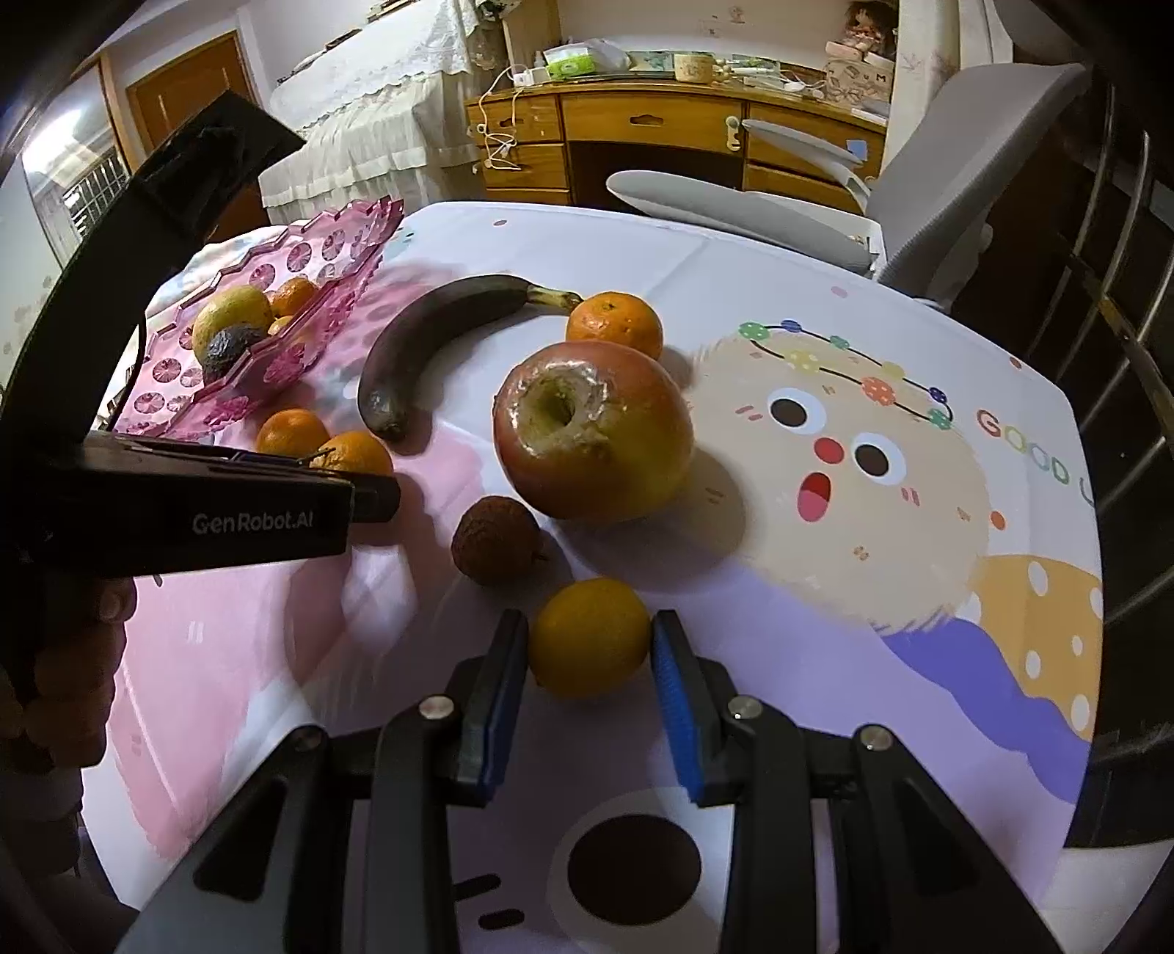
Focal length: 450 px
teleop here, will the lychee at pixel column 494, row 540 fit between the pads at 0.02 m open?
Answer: No
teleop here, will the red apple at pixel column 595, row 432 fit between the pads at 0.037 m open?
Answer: No
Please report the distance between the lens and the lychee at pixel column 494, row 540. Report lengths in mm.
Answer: ~144 mm
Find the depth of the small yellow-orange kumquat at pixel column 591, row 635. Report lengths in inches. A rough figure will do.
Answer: ~4 in
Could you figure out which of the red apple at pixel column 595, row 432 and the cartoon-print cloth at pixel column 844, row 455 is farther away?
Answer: The cartoon-print cloth
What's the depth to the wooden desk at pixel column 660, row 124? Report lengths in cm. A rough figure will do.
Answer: ~78 cm
